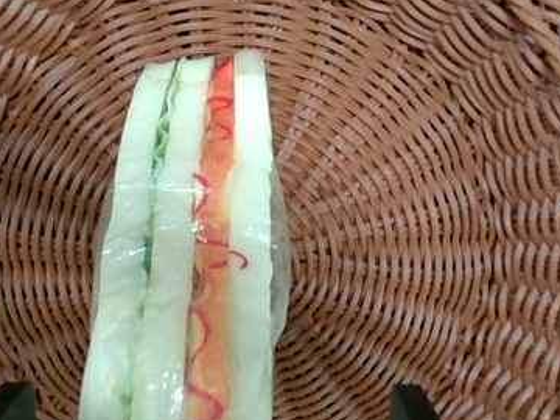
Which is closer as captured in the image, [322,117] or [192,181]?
[192,181]

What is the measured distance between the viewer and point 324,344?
0.859ft

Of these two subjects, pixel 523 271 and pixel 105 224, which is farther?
pixel 523 271

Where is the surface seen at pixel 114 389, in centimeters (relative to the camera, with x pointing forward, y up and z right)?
(14.9, -4.5, -4.1)

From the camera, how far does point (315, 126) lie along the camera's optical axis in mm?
244

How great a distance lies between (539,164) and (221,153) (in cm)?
12.3

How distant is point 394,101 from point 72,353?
6.79 inches

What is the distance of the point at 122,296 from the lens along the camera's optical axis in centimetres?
16.2

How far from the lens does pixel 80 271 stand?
25.1 centimetres

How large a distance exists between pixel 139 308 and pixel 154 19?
0.421 feet

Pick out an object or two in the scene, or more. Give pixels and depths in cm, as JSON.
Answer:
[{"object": "basket", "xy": [467, 154], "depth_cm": 25.0}]

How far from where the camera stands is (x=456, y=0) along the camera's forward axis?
212mm

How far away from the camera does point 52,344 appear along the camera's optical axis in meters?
0.255

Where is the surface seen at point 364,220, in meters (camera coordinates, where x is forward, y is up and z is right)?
(0.251, -0.004, 0.035)

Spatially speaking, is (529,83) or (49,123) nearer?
(529,83)

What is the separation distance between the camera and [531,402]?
237mm

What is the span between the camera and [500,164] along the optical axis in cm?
24.6

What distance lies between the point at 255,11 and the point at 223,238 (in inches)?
4.28
